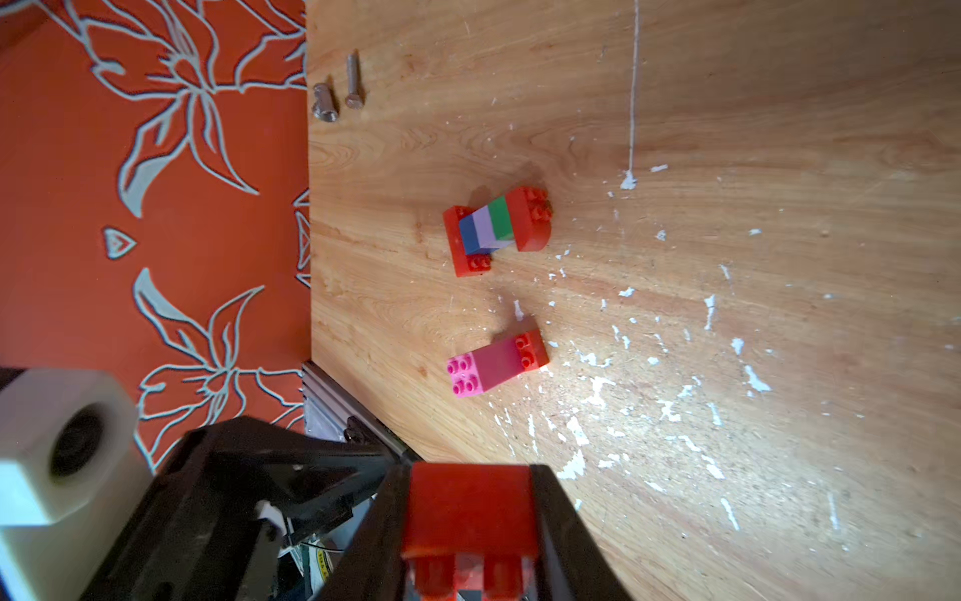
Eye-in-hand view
Judging by the image, how wide do you think the red lego brick at (528, 207) is (metres)?
0.037
What's the z-distance of the red lego brick at (528, 207) from the camera (metres)?
0.275
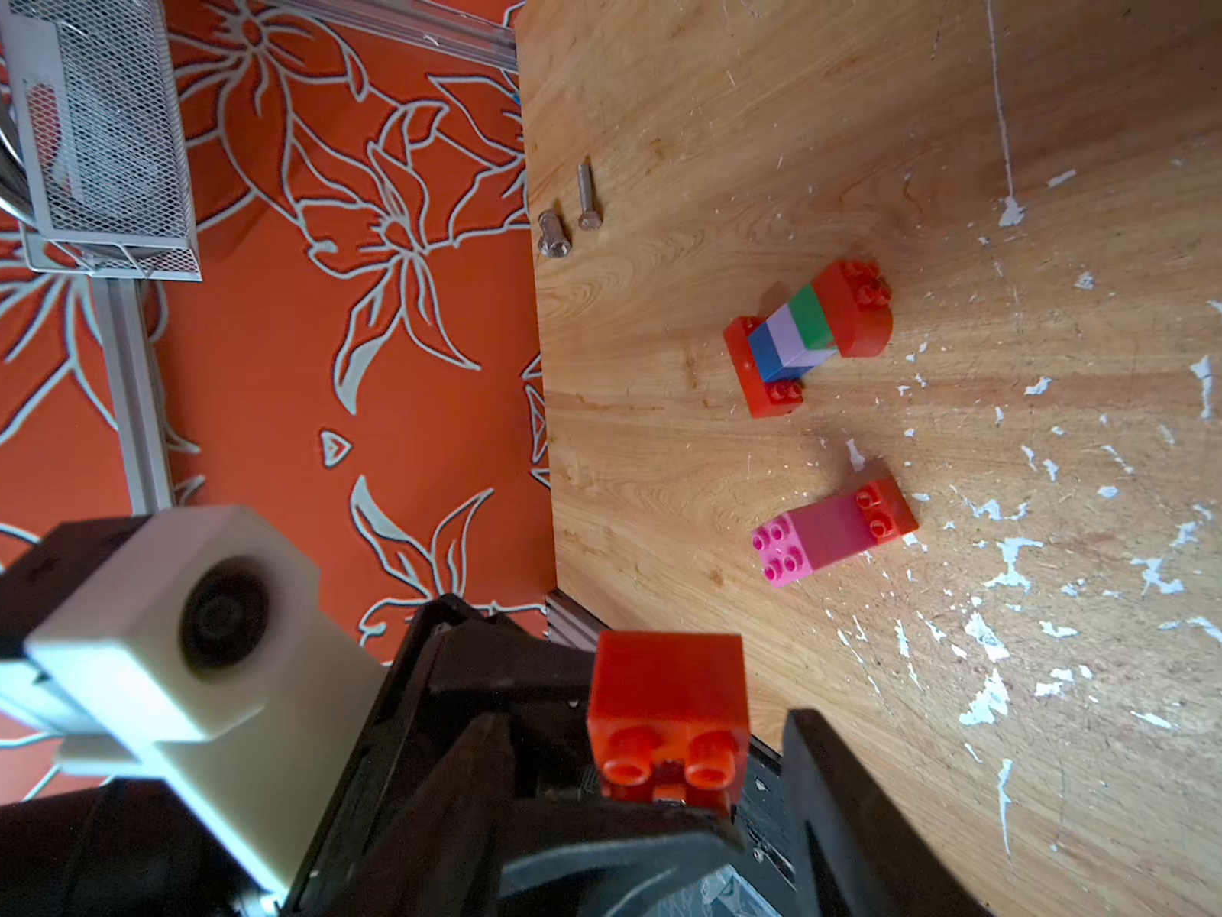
What's the z-distance of the red lego brick at (852, 291) from the camera (metres)?
0.282
